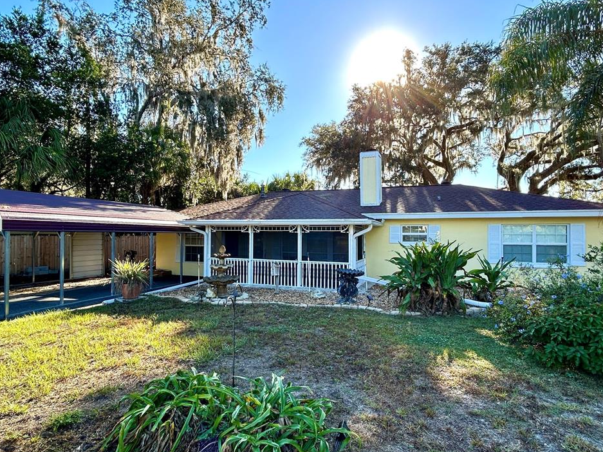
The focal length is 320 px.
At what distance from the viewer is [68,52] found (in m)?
16.0

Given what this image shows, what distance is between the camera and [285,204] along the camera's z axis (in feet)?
37.2

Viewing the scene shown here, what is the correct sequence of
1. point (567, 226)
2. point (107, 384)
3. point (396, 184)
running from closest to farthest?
point (107, 384)
point (567, 226)
point (396, 184)

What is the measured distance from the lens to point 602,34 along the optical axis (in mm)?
6839

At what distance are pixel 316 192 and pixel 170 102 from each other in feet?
31.7

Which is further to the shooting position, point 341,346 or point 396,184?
point 396,184

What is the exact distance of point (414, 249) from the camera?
717 cm

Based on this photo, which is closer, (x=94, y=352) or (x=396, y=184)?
(x=94, y=352)

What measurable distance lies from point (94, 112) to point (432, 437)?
20222 millimetres

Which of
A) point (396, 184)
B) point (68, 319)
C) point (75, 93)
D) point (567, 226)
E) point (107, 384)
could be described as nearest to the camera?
point (107, 384)

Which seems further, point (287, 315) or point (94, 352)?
point (287, 315)

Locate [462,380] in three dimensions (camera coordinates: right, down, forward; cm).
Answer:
(195, 188, 376)

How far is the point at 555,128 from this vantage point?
525 inches

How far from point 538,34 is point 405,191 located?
715cm

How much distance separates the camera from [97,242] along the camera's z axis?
43.4 feet

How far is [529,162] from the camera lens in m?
17.9

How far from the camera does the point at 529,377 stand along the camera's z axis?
3852mm

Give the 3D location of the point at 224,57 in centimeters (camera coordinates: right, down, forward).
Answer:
(-429, -948, 1819)

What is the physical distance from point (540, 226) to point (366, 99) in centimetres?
1321

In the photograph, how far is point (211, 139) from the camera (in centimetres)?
1702

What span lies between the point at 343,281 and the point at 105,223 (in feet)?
22.1

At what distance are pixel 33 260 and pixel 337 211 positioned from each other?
437 inches

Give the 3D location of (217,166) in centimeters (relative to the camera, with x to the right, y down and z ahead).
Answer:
(-466, -331, 1782)
